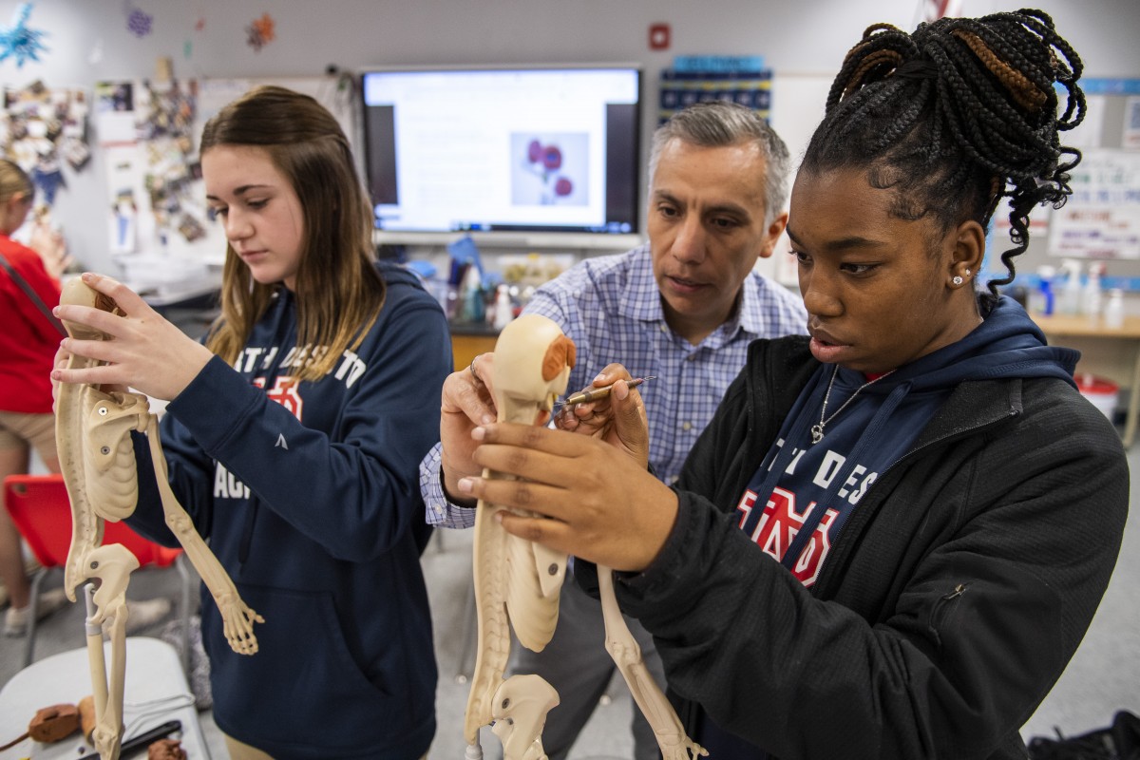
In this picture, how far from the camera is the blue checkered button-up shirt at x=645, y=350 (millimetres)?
1120 millimetres.
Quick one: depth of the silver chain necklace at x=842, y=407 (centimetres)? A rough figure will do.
76 centimetres.
